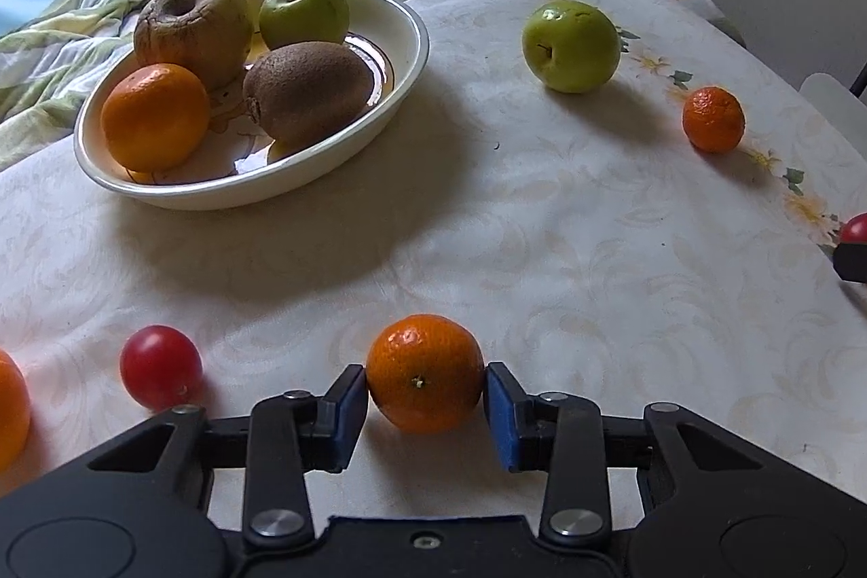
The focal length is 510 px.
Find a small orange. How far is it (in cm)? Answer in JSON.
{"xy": [425, 365], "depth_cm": 13.7}
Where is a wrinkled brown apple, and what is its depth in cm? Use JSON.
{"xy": [198, 24], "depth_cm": 22.9}
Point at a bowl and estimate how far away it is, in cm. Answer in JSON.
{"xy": [236, 156], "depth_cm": 23.5}
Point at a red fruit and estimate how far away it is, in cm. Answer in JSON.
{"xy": [161, 362], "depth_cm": 15.5}
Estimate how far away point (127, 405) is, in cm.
16.8
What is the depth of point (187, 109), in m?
0.214
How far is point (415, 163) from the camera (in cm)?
23.6
